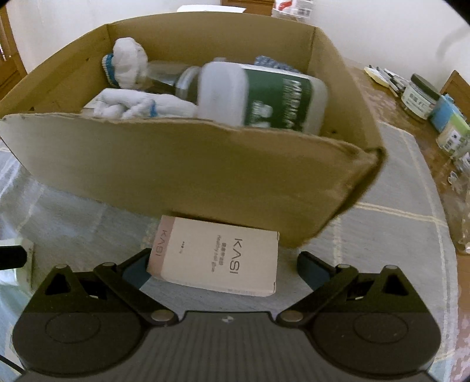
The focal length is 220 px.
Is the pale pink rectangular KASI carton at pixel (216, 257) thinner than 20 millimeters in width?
no
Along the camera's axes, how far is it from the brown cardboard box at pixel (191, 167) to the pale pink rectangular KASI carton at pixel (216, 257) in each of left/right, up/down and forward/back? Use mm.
right by 9 millimeters, down by 45 millimeters, forward by 25 millimeters
